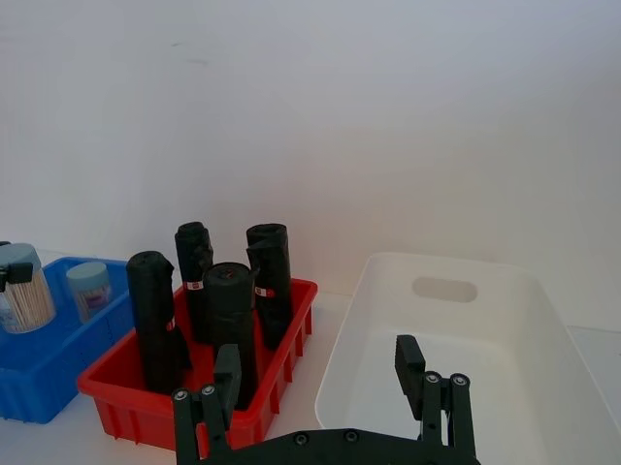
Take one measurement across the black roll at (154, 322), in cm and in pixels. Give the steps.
Actual size: about 3.8 cm
Endpoints: (135, 326), (174, 319)
Size in pixels = sqrt((174 - 135)^2 + (326 - 319)^2) = 40 px
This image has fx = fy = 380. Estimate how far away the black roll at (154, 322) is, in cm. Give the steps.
Depth = focal length * actual size / size in pixels = 380 * 3.8 / 40 = 36.1 cm
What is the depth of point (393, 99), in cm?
49.3
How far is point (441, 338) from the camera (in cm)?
50.3
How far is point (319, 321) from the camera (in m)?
0.559
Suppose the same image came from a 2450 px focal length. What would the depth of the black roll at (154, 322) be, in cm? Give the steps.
Depth = focal length * actual size / size in pixels = 2450 * 3.8 / 40 = 232.8 cm
